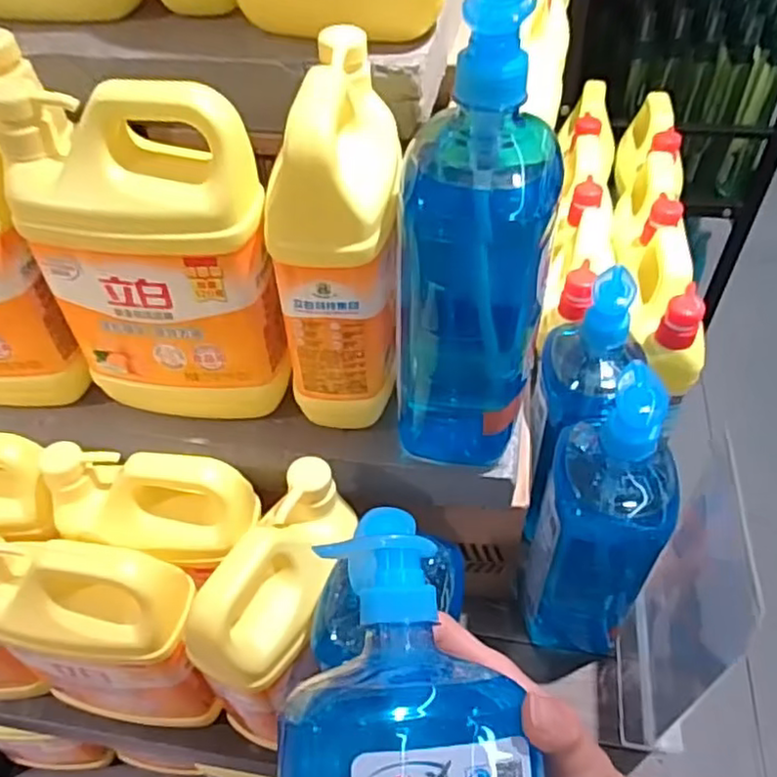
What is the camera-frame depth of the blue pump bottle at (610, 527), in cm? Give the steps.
Edges: (649, 367), (569, 653)
Actual size parallel to the image plane ≈ 23.3 cm
Size in the image = √((649 - 569)² + (653 - 367)²) = 297 px
Focal length ≈ 660 px
Distance from the camera = focal length · actual size / size in the image = 660 · 23.3 / 297 = 51.8 cm
